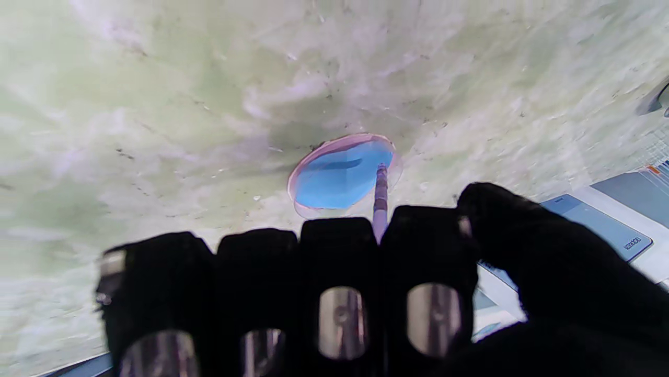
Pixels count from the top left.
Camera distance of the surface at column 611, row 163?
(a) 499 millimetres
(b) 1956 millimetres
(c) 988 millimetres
a
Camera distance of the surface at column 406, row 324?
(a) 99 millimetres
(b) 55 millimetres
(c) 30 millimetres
b
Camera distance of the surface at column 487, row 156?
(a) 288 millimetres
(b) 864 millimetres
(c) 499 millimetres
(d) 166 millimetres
a
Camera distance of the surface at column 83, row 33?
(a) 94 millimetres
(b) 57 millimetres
a
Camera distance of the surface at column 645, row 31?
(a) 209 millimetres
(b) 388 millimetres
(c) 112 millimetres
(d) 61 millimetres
a
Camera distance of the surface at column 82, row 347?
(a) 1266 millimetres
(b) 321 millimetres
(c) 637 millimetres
b
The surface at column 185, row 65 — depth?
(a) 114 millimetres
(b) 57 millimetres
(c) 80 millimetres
a
